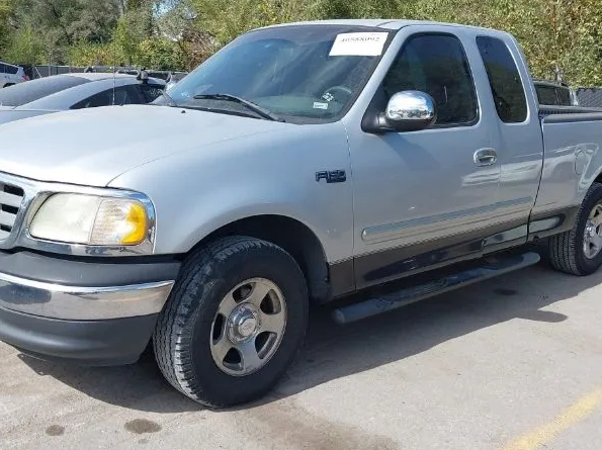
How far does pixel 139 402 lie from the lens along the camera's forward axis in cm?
364

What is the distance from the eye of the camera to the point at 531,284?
20.0 feet

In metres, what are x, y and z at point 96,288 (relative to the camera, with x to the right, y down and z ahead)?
(-0.86, 0.27, 3.04)

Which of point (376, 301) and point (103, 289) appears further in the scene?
point (376, 301)

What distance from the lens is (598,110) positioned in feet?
21.6

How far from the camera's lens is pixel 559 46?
1755 cm

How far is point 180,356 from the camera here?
332 centimetres

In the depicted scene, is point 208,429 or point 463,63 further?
point 463,63

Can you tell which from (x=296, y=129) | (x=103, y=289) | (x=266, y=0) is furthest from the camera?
(x=266, y=0)

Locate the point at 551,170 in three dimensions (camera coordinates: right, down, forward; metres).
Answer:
(1.86, -0.41, 5.43)

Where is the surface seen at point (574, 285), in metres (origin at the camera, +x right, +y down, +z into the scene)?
(2.27, 0.50, 6.11)

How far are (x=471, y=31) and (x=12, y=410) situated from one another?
3.71 meters

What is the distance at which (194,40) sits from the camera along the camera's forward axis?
31.5 metres

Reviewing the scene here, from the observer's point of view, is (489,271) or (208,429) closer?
(208,429)

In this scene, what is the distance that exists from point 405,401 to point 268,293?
916 mm

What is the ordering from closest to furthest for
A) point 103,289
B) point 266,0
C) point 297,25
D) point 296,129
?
1. point 103,289
2. point 296,129
3. point 297,25
4. point 266,0

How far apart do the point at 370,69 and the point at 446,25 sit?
39.0 inches

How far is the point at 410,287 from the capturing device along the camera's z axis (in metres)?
4.55

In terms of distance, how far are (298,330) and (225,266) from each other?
681 millimetres

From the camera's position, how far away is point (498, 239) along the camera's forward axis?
16.8 feet

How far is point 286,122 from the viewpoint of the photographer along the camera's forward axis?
384cm

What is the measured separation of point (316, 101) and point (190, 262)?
128 centimetres

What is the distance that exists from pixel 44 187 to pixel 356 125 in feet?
5.48
